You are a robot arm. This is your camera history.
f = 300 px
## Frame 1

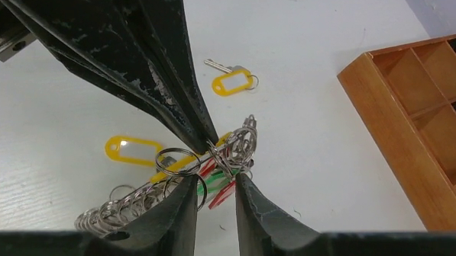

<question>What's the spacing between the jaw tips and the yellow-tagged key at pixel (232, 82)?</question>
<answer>Approx. 7.3 inches</answer>
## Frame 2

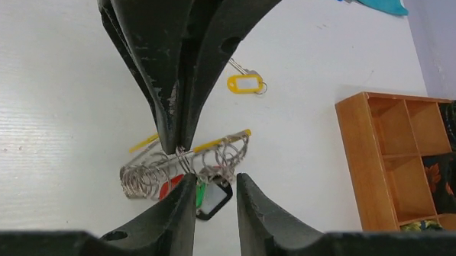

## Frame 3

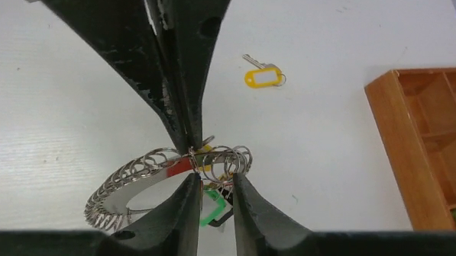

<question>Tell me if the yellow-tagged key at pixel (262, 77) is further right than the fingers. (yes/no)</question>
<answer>Yes</answer>
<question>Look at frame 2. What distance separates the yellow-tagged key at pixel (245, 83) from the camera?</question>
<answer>Approx. 14.2 inches</answer>
